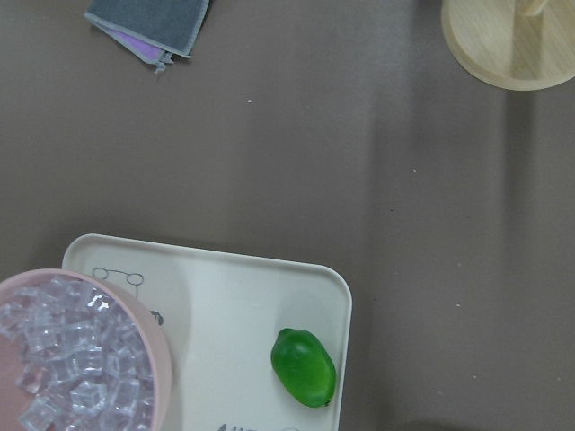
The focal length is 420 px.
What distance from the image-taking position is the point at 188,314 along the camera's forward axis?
1.401 ft

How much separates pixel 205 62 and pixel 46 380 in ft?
1.19

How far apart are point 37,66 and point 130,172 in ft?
0.59

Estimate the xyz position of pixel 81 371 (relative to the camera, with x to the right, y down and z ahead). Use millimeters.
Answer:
(-188, 142, 375)

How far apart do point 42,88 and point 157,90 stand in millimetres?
146

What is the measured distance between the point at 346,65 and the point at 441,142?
12.2cm

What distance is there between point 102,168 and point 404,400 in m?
0.39

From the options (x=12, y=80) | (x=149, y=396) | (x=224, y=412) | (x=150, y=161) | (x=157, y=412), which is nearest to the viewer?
(x=157, y=412)

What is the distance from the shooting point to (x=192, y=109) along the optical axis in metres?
0.45

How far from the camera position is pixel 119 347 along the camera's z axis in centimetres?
36.4

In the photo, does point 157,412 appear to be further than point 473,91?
No

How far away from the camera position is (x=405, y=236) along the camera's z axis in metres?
0.40

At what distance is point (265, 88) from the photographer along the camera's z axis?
434 millimetres

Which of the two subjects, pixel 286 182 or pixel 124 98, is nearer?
pixel 286 182

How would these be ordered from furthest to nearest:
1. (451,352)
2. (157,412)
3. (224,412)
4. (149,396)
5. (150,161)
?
(150,161)
(224,412)
(451,352)
(149,396)
(157,412)

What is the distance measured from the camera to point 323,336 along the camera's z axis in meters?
0.40

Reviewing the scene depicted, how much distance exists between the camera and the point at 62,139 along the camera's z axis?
0.47 meters

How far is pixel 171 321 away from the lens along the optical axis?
0.43 m

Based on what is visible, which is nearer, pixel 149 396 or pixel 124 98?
pixel 149 396

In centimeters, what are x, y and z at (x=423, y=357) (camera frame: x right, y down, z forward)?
(12.5, 13.3, 38.4)

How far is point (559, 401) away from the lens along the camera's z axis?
0.36 meters

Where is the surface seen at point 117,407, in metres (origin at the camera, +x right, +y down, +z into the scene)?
(-0.150, 0.170, 0.364)

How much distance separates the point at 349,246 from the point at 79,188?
0.999 feet
